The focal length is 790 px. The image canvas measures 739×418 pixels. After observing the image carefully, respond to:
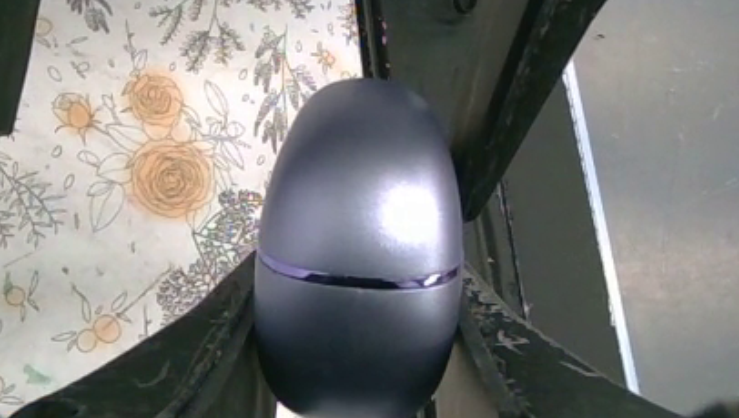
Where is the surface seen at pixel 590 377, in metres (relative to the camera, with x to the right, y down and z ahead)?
(0.024, 0.018, 0.087)

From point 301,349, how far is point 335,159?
0.02 meters

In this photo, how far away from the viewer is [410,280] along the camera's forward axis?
0.310 ft

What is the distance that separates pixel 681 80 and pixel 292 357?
1.606ft

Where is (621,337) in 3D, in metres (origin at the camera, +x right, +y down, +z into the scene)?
(0.144, 0.073, 0.452)

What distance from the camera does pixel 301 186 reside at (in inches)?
3.90

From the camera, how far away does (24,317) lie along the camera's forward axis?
0.34 meters

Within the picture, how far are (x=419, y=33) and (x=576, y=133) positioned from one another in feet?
0.38

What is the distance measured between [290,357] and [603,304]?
38.6 cm

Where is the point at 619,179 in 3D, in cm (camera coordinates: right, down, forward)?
(15.4, -1.9, 48.1)

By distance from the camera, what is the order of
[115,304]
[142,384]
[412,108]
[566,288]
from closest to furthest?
[142,384] < [412,108] < [115,304] < [566,288]

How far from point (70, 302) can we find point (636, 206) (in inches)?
12.89

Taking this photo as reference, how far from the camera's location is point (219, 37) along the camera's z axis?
412 mm

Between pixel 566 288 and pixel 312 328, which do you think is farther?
pixel 566 288

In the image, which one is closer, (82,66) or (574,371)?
(574,371)

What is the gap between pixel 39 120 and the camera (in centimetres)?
36.7

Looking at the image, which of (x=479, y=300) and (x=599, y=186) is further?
(x=599, y=186)

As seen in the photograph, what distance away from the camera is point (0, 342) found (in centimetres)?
33.9

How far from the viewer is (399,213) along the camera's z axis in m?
0.10

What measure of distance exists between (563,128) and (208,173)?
0.22m

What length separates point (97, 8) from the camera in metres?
0.39

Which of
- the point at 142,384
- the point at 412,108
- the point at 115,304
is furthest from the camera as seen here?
the point at 115,304

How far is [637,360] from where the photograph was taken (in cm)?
45.2
